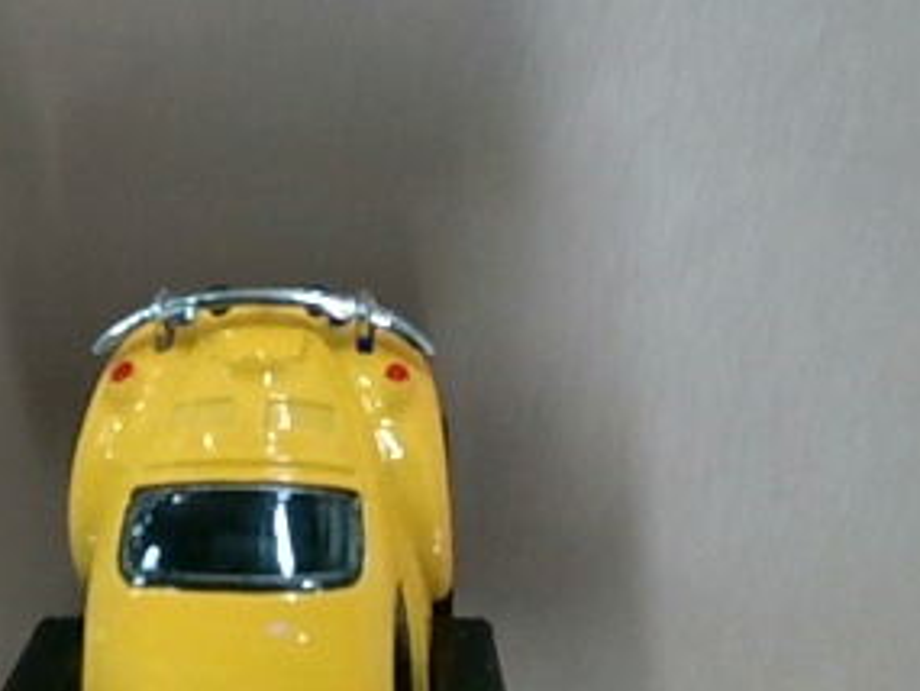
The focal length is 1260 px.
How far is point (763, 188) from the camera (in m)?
0.17
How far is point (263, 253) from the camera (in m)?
0.17
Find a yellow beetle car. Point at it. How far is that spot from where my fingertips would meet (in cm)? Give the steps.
Where the fingertips would meet: pixel (260, 687), depth ≈ 16.4 cm
Yellow beetle car: pixel (259, 489), depth ≈ 13.6 cm
Forward = object depth − fingertip depth = 13.6 − 16.4 = -2.8 cm
Right of the fingertips ≈ 0.2 cm
Down from the fingertips ≈ -3.2 cm
Total distance = √(forward² + right² + down²) = √((-2.8)² + 0.2² + (-3.2)²) = 4.3 cm
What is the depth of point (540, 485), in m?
0.17
